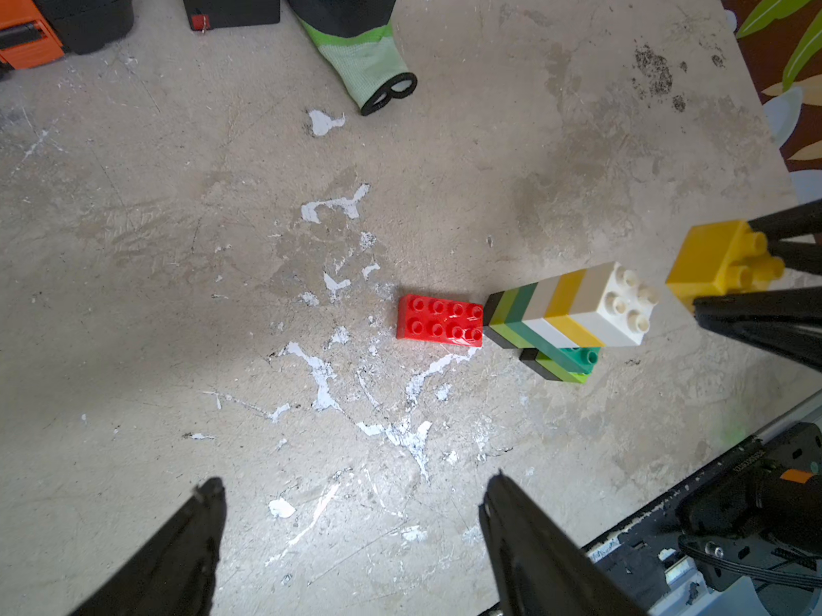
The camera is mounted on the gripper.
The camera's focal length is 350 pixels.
The straight-line distance between the gripper tips and the giraffe @ (567, 314) is 6 in.
